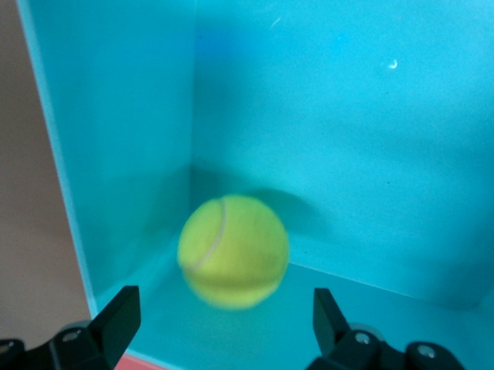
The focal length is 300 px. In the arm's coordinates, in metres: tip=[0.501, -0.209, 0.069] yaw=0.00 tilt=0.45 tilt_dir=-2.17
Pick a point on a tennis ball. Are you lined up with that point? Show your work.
Tennis ball: pixel (234, 239)
Spot straight below the gripper: (231, 290)
Error right in the image ≈ -0.001 m
Error up in the image ≈ 0.025 m
Image right, in the arm's axes = (cos(yaw), sin(yaw)) = (cos(0.00), sin(0.00)) = (1.000, 0.000)
Image up, in the arm's axes = (-sin(yaw), cos(yaw)) = (0.000, 1.000)
Move = error right * image right + error up * image up = -0.001 * (1.000, 0.000) + 0.025 * (0.000, 1.000) = (-0.001, 0.025) m
Goal = tip + move = (0.501, -0.209) + (-0.001, 0.025) = (0.500, -0.184) m
Length of the move = sqrt((-0.001)^2 + 0.025^2) = 0.025 m
Lined up (within 0.02 m)? 0.025 >= 0.02, so no
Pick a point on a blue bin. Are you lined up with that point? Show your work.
Blue bin: pixel (340, 112)
Spot straight below the gripper: (231, 290)
Error right in the image ≈ 0.048 m
Error up in the image ≈ 0.087 m
Image right, in the arm's axes = (cos(yaw), sin(yaw)) = (cos(0.00), sin(0.00)) = (1.000, 0.000)
Image up, in the arm's axes = (-sin(yaw), cos(yaw)) = (0.000, 1.000)
Move = error right * image right + error up * image up = 0.048 * (1.000, 0.000) + 0.087 * (0.000, 1.000) = (0.048, 0.087) m
Goal = tip + move = (0.501, -0.209) + (0.048, 0.087) = (0.549, -0.122) m
Length of the move = sqrt(0.048^2 + 0.087^2) = 0.099 m
Lined up (within 0.02 m)? 0.099 >= 0.02, so no
